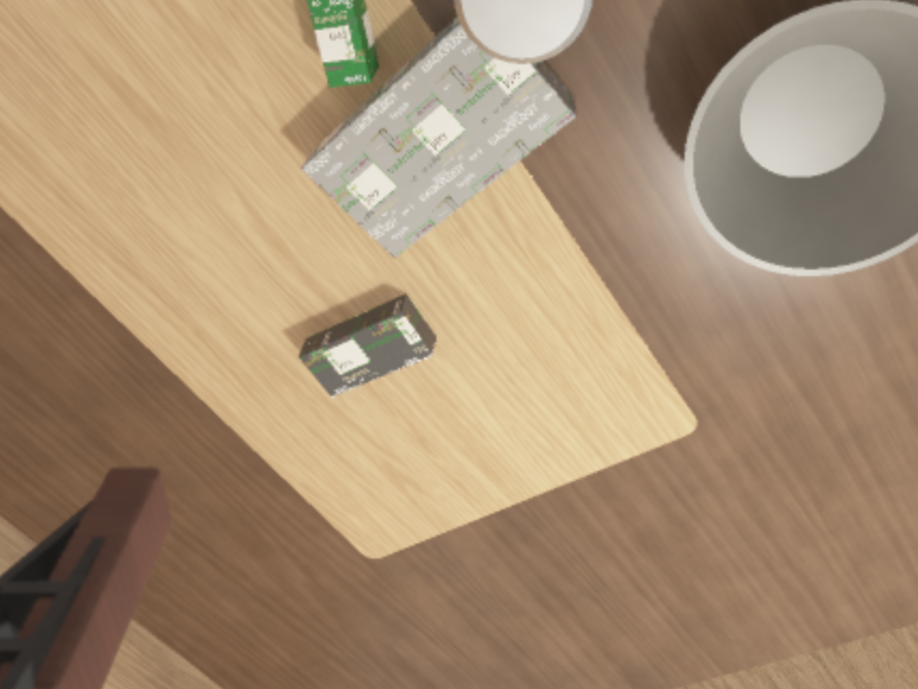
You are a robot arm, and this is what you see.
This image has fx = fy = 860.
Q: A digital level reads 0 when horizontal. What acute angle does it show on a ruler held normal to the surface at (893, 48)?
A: about 32°
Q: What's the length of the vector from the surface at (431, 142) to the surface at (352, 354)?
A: about 187mm
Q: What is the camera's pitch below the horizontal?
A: about 53°
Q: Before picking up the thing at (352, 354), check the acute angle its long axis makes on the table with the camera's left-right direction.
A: about 30°
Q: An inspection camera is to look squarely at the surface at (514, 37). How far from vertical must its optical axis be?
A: about 0°
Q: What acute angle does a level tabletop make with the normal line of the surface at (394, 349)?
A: about 90°
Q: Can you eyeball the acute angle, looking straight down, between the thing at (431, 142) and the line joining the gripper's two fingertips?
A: about 42°
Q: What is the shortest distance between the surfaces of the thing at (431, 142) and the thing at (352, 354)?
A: about 46mm
